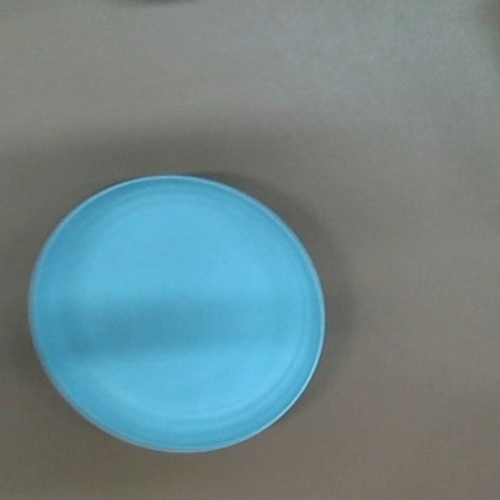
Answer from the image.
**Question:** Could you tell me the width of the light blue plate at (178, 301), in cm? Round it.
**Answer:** 20 centimetres

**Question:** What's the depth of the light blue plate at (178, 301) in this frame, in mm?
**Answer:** 419 millimetres

